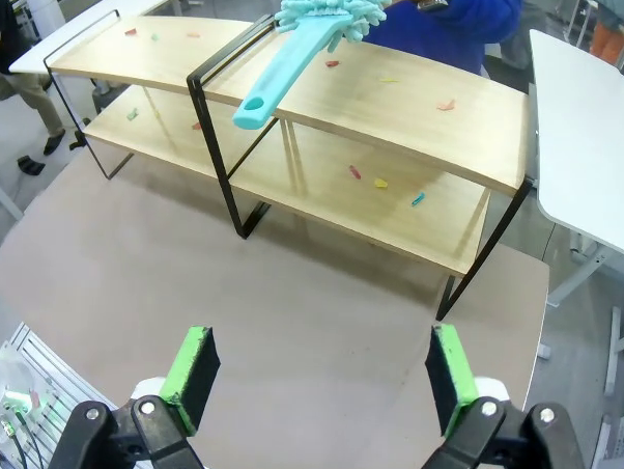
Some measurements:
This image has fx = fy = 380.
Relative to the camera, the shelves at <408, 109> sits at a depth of 41 cm.
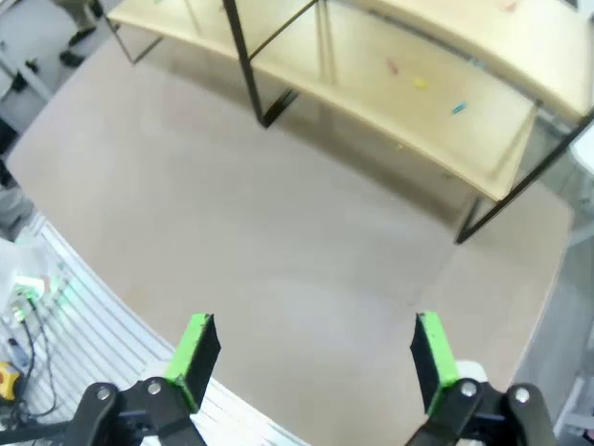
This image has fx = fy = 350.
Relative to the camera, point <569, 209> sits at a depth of 52 cm.
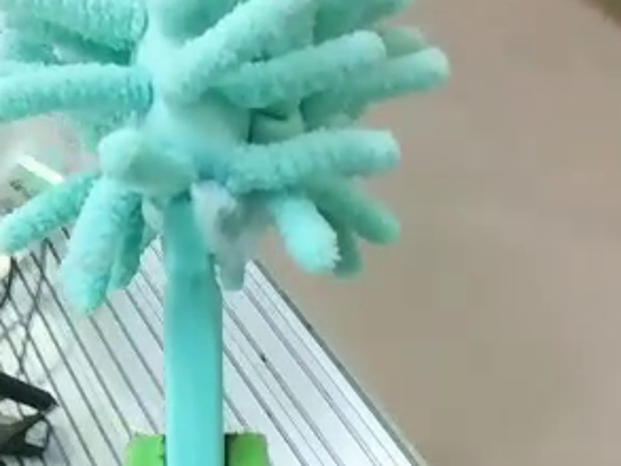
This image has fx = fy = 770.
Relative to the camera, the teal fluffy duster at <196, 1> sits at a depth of 10 cm.
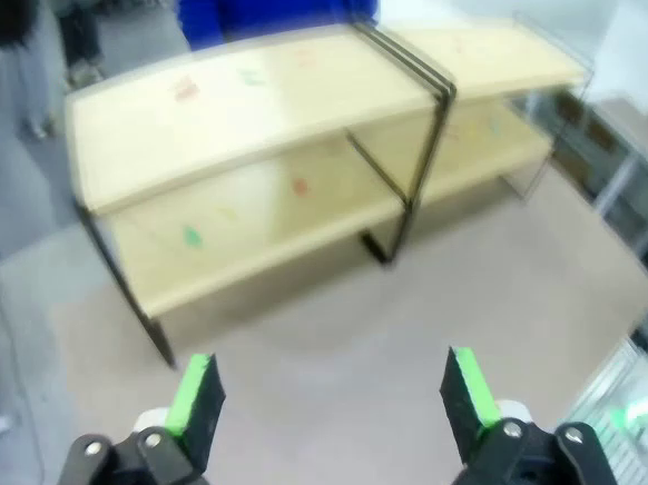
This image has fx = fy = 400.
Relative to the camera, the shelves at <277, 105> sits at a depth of 40 cm.
